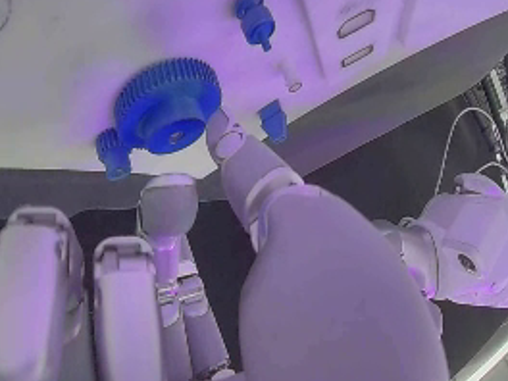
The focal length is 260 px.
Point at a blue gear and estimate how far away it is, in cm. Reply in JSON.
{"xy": [164, 108], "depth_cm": 12.0}
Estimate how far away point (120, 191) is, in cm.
24.6
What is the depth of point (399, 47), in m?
0.170
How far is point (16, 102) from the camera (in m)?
0.083
